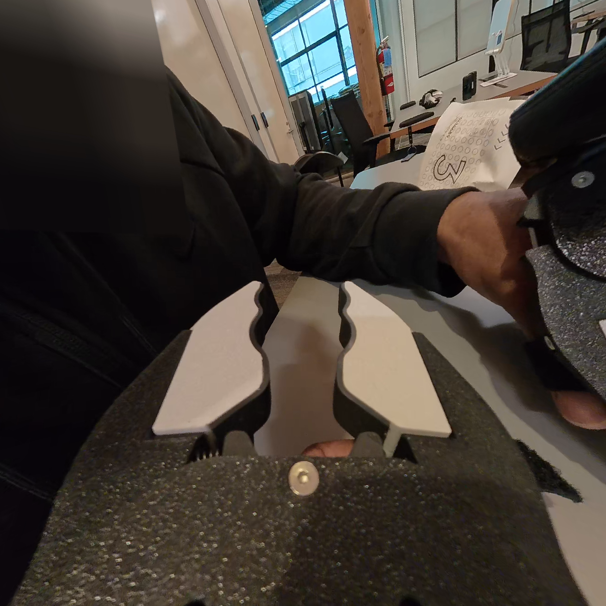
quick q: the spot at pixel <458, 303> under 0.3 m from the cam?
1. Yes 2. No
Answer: 1
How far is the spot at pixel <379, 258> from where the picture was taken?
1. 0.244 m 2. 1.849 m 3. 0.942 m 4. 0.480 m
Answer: 1
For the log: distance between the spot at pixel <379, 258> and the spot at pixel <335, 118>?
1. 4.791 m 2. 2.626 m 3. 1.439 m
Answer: 2
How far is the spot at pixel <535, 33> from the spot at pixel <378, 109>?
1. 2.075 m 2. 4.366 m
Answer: 1
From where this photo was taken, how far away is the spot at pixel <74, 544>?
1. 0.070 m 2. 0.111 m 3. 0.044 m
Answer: 3
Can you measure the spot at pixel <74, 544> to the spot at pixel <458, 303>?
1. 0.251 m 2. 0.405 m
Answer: 1
